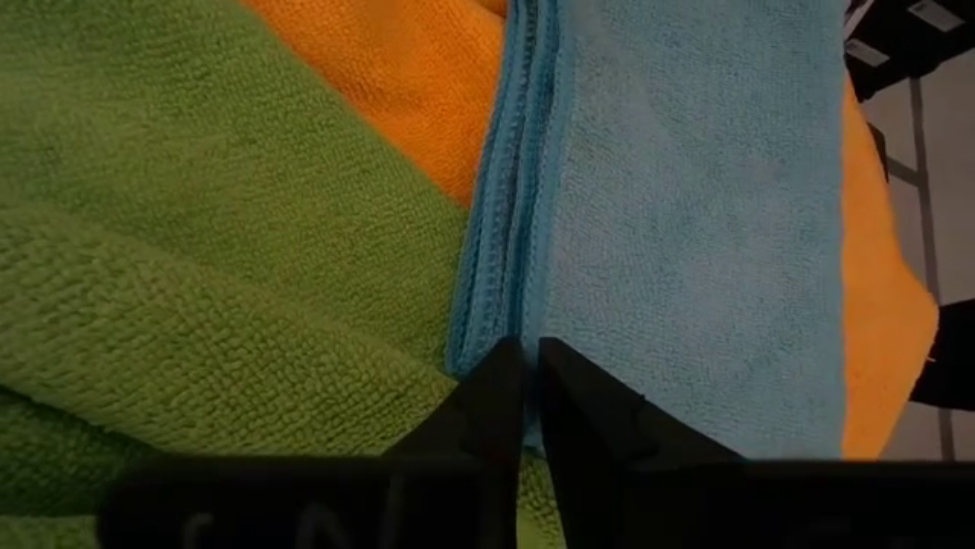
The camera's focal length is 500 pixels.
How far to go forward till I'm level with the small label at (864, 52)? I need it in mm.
332 millimeters in the pointing direction.
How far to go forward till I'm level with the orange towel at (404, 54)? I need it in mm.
65 millimeters in the pointing direction.
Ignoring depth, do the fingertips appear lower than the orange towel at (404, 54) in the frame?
Yes.
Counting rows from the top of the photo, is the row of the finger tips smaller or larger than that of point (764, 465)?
The row number is smaller for the finger tips.
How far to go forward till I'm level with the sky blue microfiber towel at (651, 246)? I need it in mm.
51 millimeters in the pointing direction.
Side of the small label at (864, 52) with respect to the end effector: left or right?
My answer: right.
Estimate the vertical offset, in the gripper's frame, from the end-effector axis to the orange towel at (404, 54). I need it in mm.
You'd move 68 millimeters up.
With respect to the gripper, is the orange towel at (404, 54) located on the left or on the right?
Hmm, left.
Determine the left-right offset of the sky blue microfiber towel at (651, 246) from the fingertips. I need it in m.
My estimate is 0.039 meters to the right.
